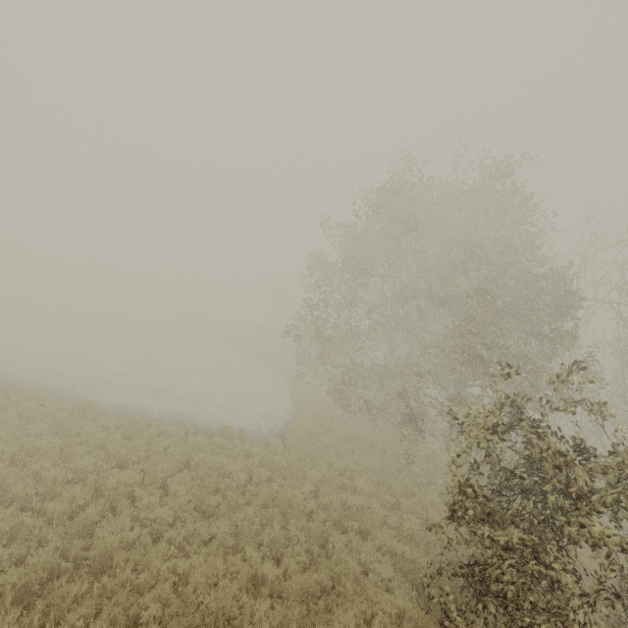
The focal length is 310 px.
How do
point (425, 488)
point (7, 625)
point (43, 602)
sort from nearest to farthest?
point (7, 625) < point (43, 602) < point (425, 488)

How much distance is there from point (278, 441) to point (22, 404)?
9174mm

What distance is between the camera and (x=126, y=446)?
10062mm

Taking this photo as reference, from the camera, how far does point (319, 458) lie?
12383 millimetres

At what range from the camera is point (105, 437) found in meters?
10.1

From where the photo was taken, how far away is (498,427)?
19.3 feet

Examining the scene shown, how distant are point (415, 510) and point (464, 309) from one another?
831 cm

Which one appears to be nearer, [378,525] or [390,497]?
[378,525]

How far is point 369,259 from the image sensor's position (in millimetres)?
17156

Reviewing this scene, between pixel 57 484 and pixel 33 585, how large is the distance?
118 inches

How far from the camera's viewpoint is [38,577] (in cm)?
514

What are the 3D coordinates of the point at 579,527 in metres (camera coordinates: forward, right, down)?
(4.40, 3.72, 2.99)

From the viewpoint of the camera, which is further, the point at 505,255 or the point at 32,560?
the point at 505,255

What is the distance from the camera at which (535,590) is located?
17.5 feet

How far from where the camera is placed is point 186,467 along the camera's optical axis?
1042 cm

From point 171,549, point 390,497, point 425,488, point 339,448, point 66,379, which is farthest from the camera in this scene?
point 66,379

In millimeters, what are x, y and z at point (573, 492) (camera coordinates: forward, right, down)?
(4797, 3965, 2721)

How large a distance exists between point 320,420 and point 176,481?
10581mm

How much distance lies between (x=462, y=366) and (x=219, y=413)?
11936 mm

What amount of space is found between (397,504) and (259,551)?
6.36 metres

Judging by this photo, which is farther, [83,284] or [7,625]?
[83,284]

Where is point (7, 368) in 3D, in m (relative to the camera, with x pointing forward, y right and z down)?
(14.89, -14.54, 2.58)

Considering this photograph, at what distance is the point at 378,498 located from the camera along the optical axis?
10.7 m
